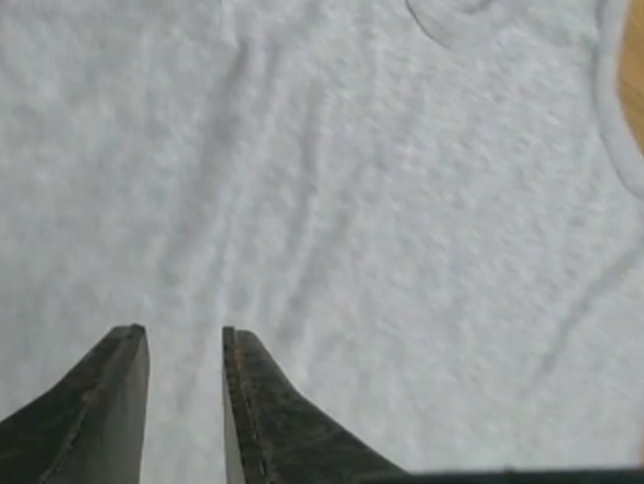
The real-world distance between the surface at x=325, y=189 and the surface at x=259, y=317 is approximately 6 cm.
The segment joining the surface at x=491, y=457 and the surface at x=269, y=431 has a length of 34 cm.
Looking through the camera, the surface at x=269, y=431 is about 9 cm away.
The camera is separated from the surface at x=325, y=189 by 32 cm.
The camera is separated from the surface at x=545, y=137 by 40 cm.
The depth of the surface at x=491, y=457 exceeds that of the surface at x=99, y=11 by 15 cm.
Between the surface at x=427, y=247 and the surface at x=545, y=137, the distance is 9 cm.
